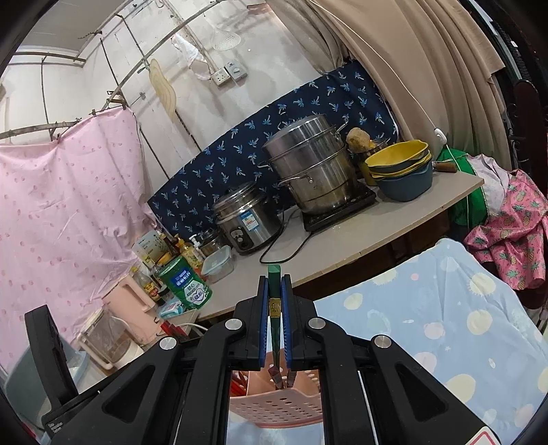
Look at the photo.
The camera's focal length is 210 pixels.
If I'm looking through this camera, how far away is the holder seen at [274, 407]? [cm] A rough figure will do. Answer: 20 cm
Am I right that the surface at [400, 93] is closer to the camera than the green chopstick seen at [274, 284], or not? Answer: no
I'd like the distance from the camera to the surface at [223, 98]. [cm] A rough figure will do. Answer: 99 cm
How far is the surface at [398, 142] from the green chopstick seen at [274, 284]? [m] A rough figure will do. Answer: 0.99 m
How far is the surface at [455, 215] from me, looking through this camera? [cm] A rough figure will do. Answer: 59 cm
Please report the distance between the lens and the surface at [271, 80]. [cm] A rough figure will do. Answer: 94 cm
